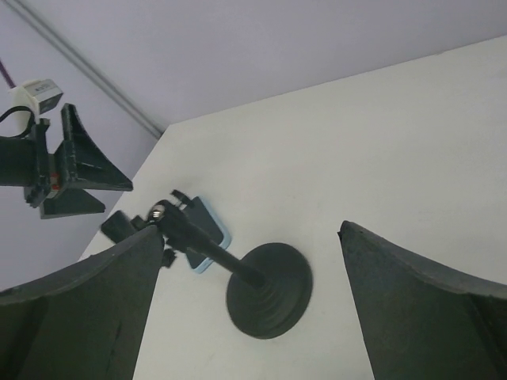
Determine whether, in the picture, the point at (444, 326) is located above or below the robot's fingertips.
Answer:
below
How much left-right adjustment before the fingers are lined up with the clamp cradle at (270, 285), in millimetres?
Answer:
right by 19 mm
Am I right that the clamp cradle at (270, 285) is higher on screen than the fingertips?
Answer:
no
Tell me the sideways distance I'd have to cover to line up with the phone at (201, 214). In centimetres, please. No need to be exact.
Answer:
left by 9 cm
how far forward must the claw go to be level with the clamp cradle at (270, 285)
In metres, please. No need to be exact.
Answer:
0.06 m
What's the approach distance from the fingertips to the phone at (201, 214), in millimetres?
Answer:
222 mm
